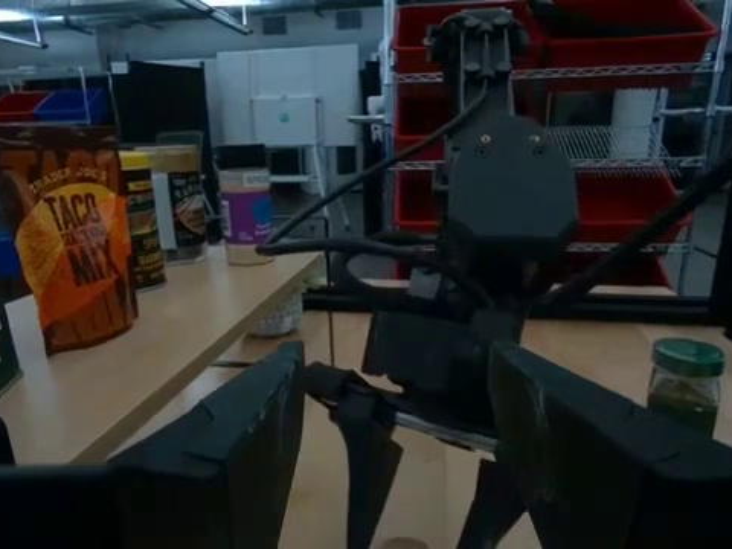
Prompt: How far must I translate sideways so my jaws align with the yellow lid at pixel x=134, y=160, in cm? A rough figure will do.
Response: Left 18 centimeters.

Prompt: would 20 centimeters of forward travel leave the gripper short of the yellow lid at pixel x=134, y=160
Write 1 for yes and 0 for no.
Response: 1

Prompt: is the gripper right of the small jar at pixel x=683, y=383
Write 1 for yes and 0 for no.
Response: 0

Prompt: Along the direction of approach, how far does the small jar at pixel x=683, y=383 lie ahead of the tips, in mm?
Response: Around 198 millimeters.

